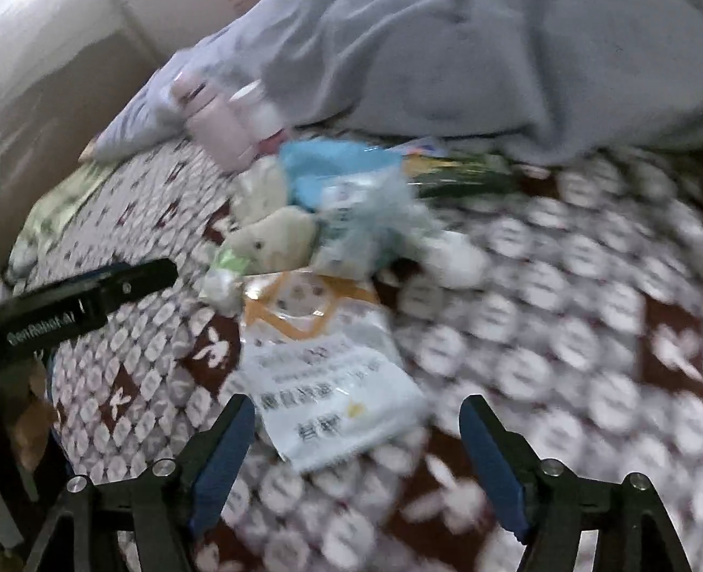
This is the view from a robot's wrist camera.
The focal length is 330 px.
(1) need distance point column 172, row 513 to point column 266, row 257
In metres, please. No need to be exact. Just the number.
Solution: 0.18
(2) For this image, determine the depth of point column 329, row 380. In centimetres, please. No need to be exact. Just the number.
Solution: 17
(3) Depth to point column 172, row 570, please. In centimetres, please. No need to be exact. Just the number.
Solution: 4
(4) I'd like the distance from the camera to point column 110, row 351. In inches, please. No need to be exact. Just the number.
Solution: 11
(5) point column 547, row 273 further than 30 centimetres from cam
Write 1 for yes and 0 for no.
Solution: 0
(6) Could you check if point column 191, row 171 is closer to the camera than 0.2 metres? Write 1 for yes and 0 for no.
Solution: 0
